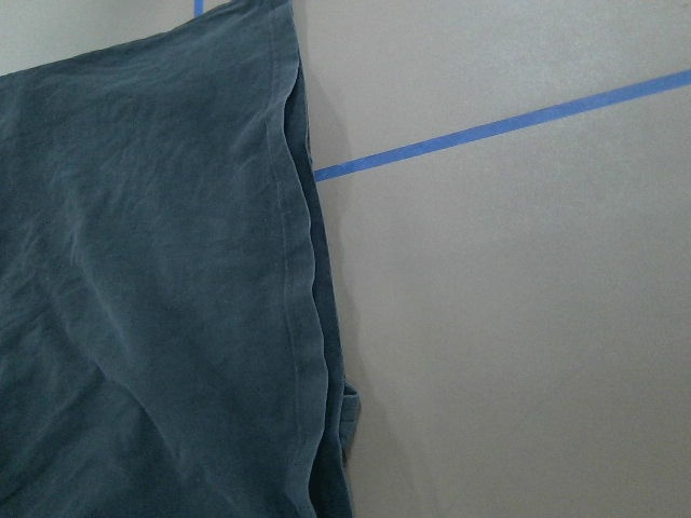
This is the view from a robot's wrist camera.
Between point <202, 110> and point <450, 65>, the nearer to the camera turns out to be point <450, 65>.
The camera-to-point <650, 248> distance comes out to 277 mm.
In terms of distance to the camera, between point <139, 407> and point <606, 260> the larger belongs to point <139, 407>.
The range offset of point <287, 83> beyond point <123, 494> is 76 mm.
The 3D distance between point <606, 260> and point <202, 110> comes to 324 mm.
